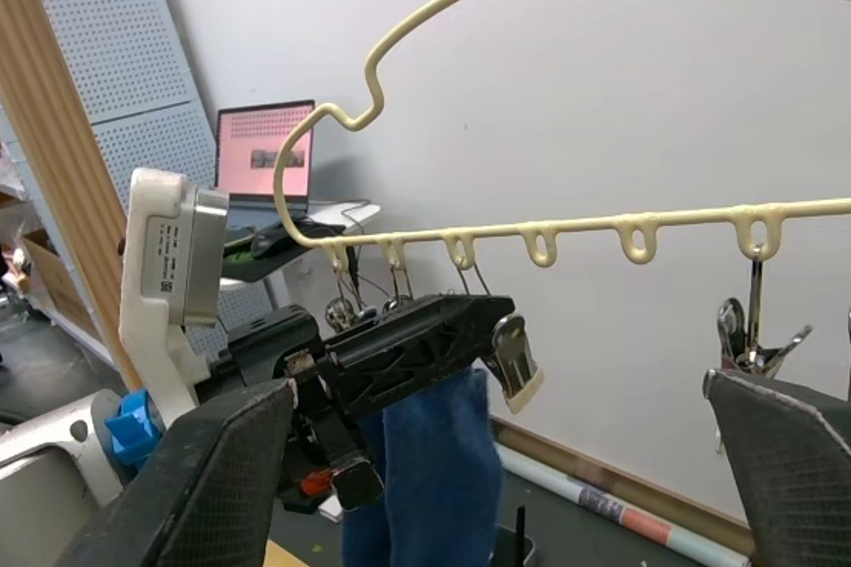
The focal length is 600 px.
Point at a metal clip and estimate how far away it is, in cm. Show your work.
Position in the image: (509, 358)
Endpoints: (490, 370), (532, 357)
Size in pixels = √((532 − 490)² + (370 − 357)²) = 44 px
Actual size ≈ 1.7 cm
Depth = focal length × actual size ÷ size in pixels = 600 × 1.7 ÷ 44 = 23.2 cm
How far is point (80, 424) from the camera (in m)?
0.177
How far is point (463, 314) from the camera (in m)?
0.195
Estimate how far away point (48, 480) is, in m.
0.171
